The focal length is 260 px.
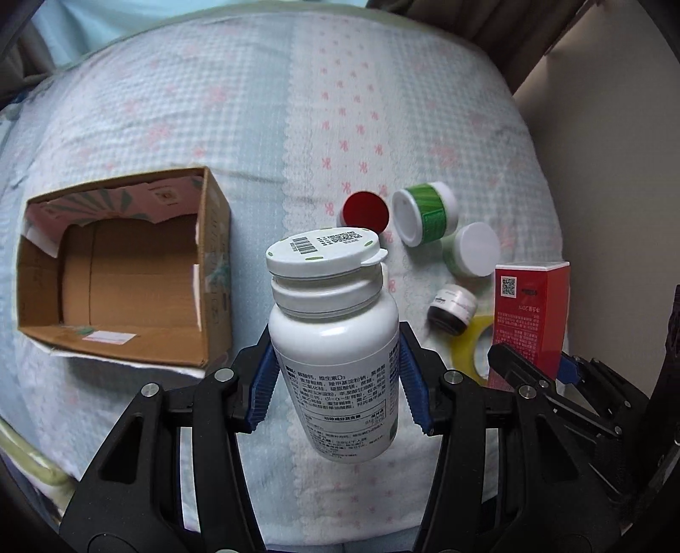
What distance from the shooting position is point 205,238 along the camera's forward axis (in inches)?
7.45

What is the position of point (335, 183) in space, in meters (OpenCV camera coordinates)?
(-0.006, -0.094, 0.306)

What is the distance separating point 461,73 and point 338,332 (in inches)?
21.92

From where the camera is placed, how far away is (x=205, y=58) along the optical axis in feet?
0.990

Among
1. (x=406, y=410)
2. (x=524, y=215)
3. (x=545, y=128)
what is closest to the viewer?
(x=406, y=410)

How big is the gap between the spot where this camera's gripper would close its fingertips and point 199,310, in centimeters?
12.2

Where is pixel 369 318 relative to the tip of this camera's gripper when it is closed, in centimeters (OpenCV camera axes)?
(1.0, -1.6, -4.9)

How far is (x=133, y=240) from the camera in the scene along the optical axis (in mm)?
249

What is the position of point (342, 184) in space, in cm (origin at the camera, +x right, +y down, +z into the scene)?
(0.3, -9.2, 30.8)

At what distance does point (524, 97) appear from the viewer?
0.518 meters

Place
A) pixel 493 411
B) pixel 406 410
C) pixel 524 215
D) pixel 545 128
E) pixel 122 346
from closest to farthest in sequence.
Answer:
pixel 493 411 < pixel 122 346 < pixel 406 410 < pixel 524 215 < pixel 545 128

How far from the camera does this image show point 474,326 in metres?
0.277

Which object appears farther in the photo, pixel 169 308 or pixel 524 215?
pixel 524 215

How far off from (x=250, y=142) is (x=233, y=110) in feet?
0.220

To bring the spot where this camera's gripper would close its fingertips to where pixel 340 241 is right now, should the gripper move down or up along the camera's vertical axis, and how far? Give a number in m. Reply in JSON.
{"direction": "up", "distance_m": 0.041}

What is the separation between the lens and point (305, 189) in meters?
0.299

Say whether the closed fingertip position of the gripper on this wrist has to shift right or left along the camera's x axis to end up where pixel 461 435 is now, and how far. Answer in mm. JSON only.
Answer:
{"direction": "right", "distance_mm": 31}

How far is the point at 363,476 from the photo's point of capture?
0.247 metres

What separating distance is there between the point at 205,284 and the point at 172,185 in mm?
104

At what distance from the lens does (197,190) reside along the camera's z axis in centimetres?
21.9

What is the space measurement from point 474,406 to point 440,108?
433mm

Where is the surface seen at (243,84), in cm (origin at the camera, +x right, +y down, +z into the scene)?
(-14.4, -26.4, 30.6)

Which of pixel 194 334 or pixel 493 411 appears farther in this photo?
pixel 194 334

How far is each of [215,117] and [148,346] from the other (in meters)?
0.297

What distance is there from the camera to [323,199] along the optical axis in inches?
11.89

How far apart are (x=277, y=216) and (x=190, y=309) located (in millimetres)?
146

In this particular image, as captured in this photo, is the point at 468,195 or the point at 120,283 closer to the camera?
the point at 120,283
